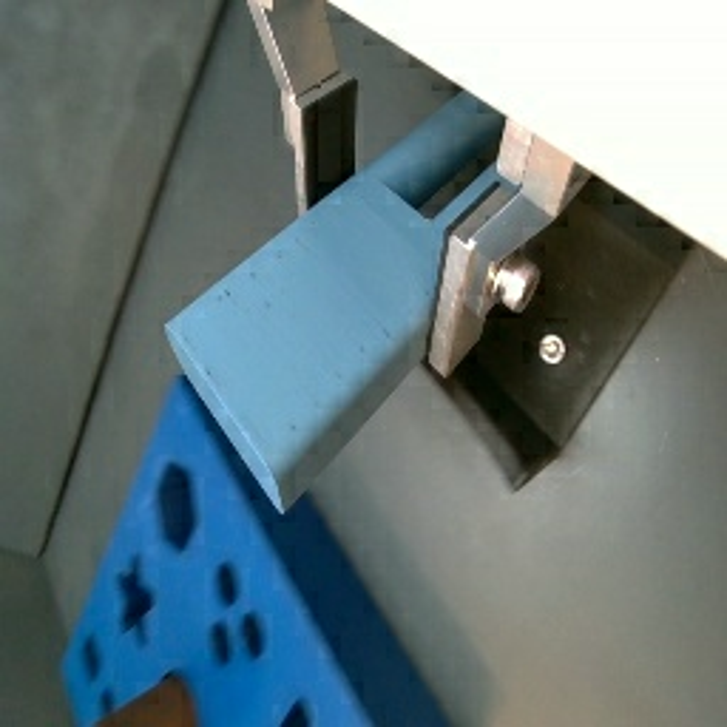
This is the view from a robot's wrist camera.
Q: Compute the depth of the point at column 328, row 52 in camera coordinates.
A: Approximately 139 mm.
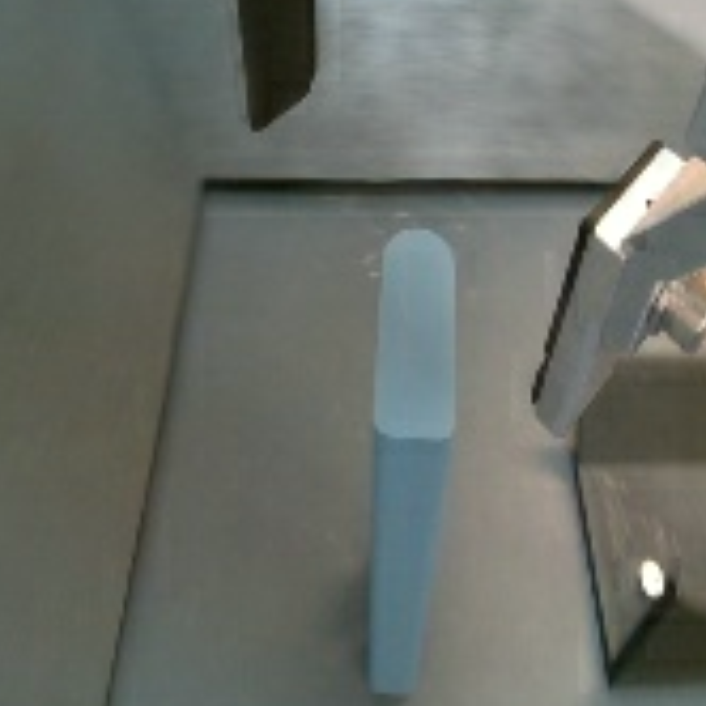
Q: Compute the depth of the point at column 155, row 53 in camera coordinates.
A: Approximately 402 mm.
